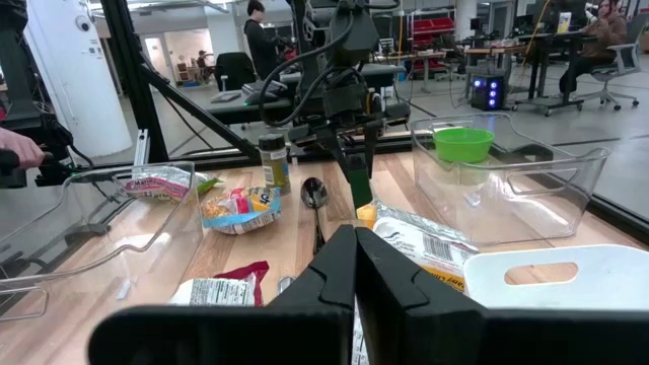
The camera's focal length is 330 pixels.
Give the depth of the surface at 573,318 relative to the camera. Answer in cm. 3.6
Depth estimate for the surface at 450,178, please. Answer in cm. 41.3
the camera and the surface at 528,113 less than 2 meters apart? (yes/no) no
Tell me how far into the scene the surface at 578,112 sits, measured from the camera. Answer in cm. 424.7
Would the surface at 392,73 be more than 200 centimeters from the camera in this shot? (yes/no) no
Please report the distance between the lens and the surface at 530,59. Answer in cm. 419.7
